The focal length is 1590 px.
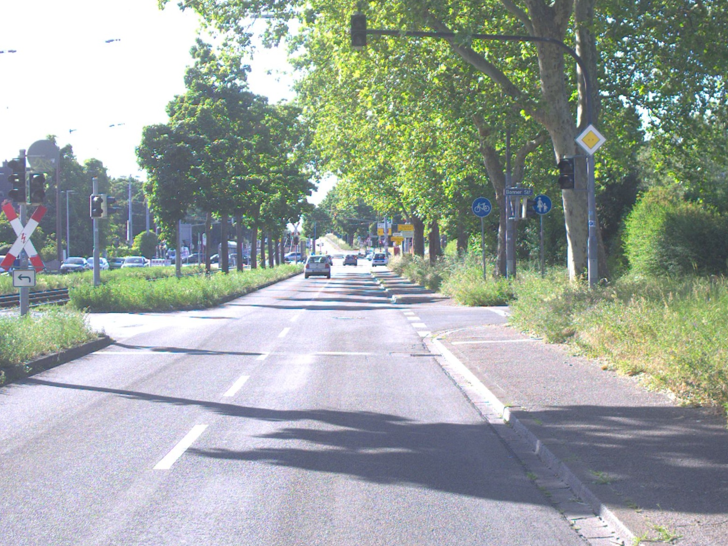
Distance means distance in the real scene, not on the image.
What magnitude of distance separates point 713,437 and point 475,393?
17.9 feet

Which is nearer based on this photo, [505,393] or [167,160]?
[505,393]

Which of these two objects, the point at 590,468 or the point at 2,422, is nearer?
the point at 590,468

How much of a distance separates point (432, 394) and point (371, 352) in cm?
691

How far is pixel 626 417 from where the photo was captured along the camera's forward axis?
13.7 m

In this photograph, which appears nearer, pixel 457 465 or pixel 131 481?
pixel 131 481

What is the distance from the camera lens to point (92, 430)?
13.5m

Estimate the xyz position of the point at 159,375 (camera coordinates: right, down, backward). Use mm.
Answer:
(-2518, 1254, -19664)

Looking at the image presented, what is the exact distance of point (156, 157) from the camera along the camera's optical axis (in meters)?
50.7

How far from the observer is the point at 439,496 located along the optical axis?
9.99 m

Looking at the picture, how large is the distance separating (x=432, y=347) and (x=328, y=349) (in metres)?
1.83

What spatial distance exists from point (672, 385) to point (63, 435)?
6.33 metres

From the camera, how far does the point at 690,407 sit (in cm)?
1434

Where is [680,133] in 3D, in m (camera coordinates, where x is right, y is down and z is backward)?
(9.50, -4.14, -47.80)

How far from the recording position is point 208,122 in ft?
193

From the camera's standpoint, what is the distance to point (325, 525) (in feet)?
28.9

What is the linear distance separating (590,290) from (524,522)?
16.7 m

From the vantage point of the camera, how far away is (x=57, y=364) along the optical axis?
21.0 meters

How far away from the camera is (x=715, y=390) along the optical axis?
45.3 ft

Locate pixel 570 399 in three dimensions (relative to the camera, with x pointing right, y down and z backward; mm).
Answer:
(1994, 1216, -15394)

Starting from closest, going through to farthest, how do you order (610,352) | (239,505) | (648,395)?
(239,505)
(648,395)
(610,352)

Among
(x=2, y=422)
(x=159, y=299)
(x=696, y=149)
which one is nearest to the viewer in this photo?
(x=2, y=422)

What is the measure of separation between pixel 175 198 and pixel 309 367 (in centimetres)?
2950
